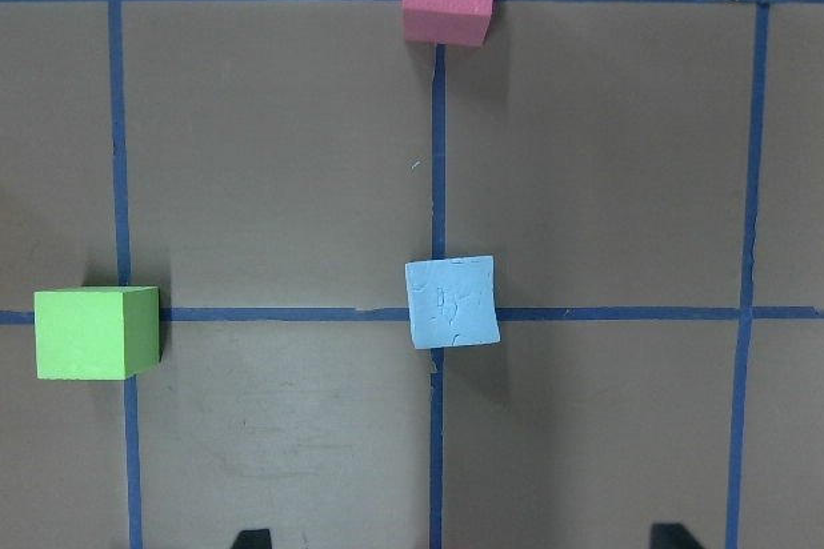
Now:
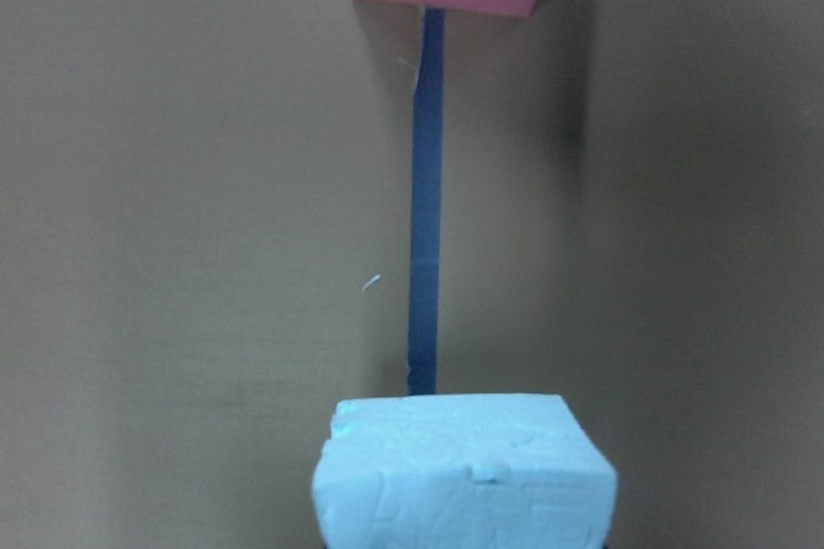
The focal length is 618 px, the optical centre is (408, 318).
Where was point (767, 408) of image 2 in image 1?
[592, 218]
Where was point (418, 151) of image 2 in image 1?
[434, 106]
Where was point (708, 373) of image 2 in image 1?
[565, 203]
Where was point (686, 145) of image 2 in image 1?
[552, 101]
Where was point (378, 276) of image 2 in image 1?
[417, 163]
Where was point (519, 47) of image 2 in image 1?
[477, 59]
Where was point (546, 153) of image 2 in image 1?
[490, 106]
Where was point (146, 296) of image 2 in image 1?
[315, 174]
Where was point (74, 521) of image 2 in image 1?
[284, 277]
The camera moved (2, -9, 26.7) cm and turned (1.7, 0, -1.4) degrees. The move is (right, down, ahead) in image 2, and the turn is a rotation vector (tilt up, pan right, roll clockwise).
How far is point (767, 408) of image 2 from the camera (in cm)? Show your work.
Match in image 1: (592, 218)
Lens distortion: small
Without the rotation = (592, 218) rotated by (-1.7, 0, 1.4) degrees = (593, 241)
Shift in x = 593 - 767 = -174 px
Pixels from centre = 593 - 408 = 185 px
Depth = (focal length * move right - pixels from centre * move ahead) / shift = (618 * 2 - 185 * 26.7) / (-174) = (1236 - 4939.5) / (-174) = -3703.5 / (-174) = 21.3 cm
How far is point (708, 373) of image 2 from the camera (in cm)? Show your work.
Match in image 1: (565, 203)
Lens distortion: small
Without the rotation = (565, 203) rotated by (-1.7, 0, 1.4) degrees = (567, 226)
Shift in y = 226 - 373 = -147 px
Pixels from centre = 226 - 318 = -92 px
Depth = (focal length * move down - pixels from centre * move ahead) / shift = (618 * (-9) - (-92) * 26.7) / (-147) = (-5562 - (-2456.4)) / (-147) = -3105.6 / (-147) = 21.1 cm
